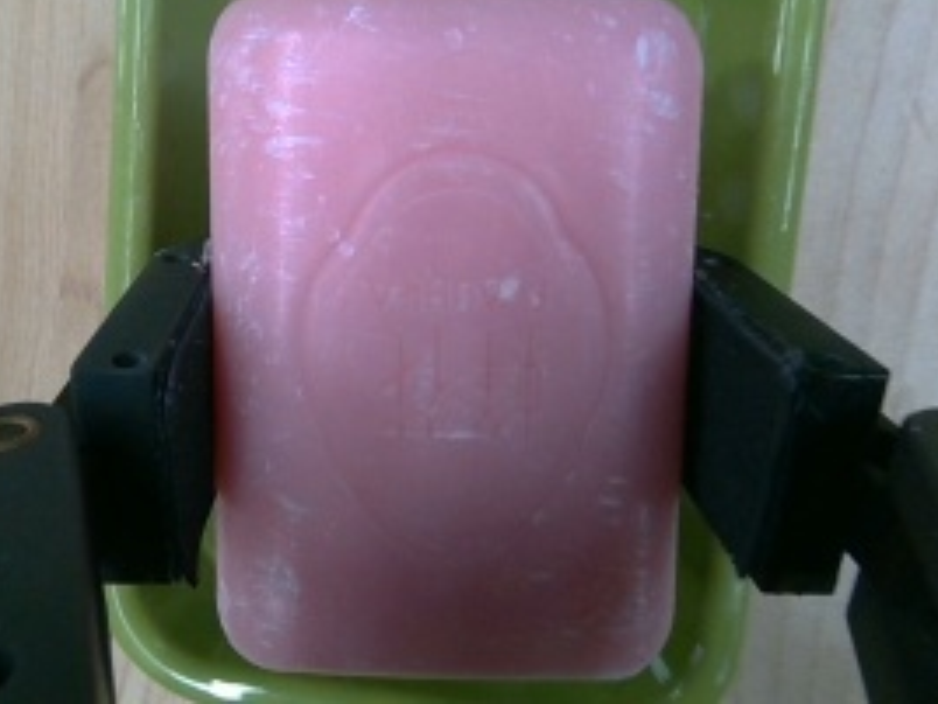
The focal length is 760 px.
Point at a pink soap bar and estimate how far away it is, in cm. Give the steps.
Position in the image: (456, 127)
Opposite edges: (218, 330), (687, 330)
Apparent size = 687 − 218 = 469 px
True size ≈ 4.8 cm
Depth = focal length × true size ÷ apparent size = 760 × 4.8 ÷ 469 = 7.8 cm
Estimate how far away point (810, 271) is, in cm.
12.8
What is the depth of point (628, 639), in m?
0.08
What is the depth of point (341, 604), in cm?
8.2
